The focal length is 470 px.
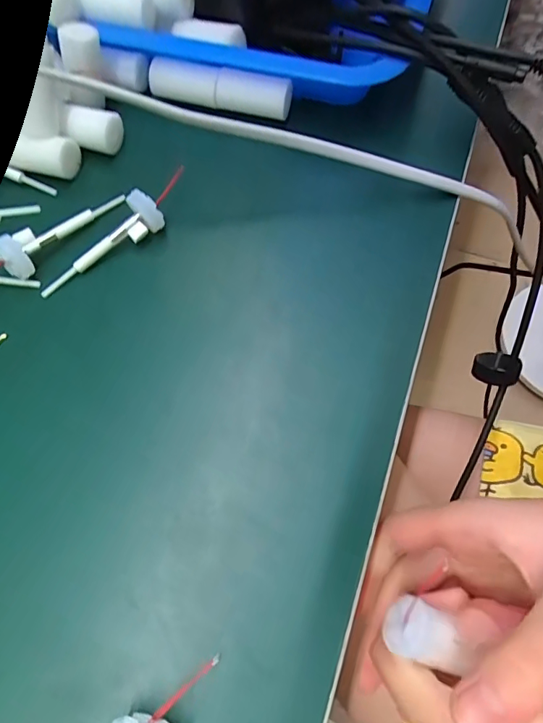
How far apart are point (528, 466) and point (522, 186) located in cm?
21.0

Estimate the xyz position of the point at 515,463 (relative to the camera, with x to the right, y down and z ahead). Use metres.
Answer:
(0.191, 0.080, 0.370)

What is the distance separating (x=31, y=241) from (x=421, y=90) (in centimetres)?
21.8

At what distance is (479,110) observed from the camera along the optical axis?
243 mm

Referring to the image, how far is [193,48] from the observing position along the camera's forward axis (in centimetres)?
25.2

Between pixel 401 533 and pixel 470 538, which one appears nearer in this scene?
pixel 470 538

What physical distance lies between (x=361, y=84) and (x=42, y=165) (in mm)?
169

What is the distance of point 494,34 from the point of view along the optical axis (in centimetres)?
39.4

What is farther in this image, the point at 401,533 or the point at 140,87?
the point at 140,87

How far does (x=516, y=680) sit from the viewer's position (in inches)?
5.43

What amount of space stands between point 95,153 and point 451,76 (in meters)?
0.190

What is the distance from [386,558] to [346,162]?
0.619 ft

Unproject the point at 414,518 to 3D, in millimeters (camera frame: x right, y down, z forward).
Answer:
(62, 69, 207)

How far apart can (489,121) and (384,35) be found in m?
0.069

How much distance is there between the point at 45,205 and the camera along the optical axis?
251 millimetres

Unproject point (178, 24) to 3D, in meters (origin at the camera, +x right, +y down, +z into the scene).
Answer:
(-0.053, -0.193, 0.272)

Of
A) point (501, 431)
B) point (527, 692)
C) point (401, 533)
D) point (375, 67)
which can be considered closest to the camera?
point (527, 692)

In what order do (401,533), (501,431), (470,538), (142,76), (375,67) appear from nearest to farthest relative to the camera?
(470,538), (401,533), (375,67), (142,76), (501,431)

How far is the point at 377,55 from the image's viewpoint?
243 mm

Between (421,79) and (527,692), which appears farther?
(421,79)

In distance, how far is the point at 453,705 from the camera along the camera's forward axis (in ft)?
0.457

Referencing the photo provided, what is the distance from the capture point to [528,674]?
13.8 cm

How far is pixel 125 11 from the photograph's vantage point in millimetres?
248
